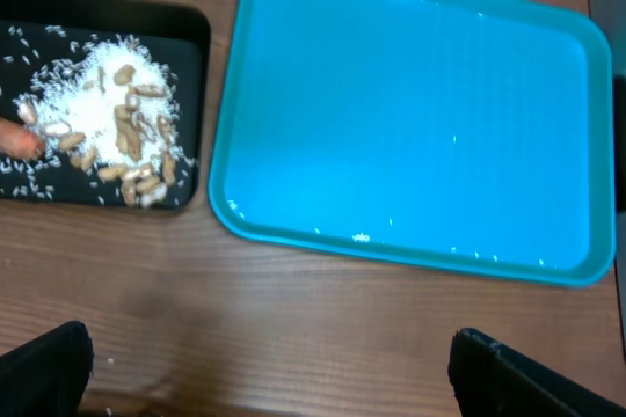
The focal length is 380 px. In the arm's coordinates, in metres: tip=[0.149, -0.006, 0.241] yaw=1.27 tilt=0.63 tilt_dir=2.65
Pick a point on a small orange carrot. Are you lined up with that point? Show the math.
Small orange carrot: at (20, 144)
Going straight down, the gripper lands at: (231, 290)
Offset right in the picture ~ -0.178 m
Offset up in the picture ~ 0.117 m
Picture right, in the arm's axes = (cos(yaw), sin(yaw)) = (cos(1.27), sin(1.27)) = (0.296, 0.955)
Picture up, in the arm's axes = (-sin(yaw), cos(yaw)) = (-0.955, 0.296)
Move = offset right * picture right + offset up * picture up = -0.178 * (0.296, 0.955) + 0.117 * (-0.955, 0.296) = (-0.164, -0.135) m
Goal = tip + move = (0.149, -0.006) + (-0.164, -0.135) = (-0.015, -0.141) m
Distance to move = sqrt((-0.164)**2 + (-0.135)**2) = 0.212 m
Lined up (within 0.02 m)? 0.212 >= 0.02, so no
